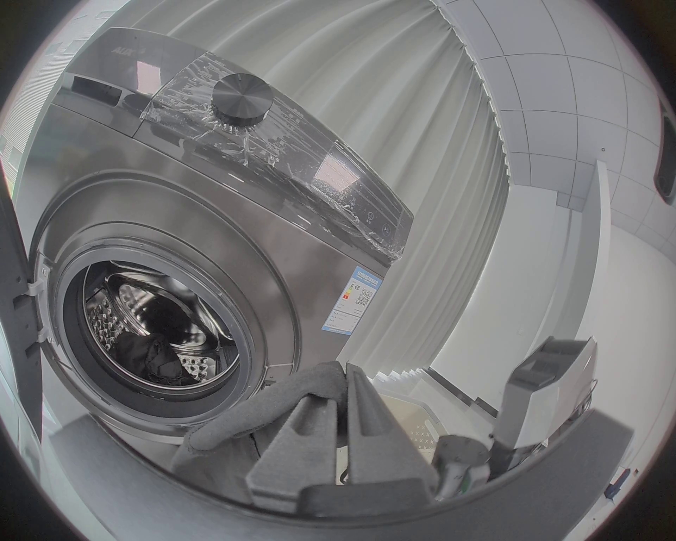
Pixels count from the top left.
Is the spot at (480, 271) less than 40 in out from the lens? nope
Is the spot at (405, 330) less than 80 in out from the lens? yep
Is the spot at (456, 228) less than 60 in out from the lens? yep
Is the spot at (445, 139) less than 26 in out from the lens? nope
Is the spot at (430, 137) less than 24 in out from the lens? nope
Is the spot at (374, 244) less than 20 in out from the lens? yep
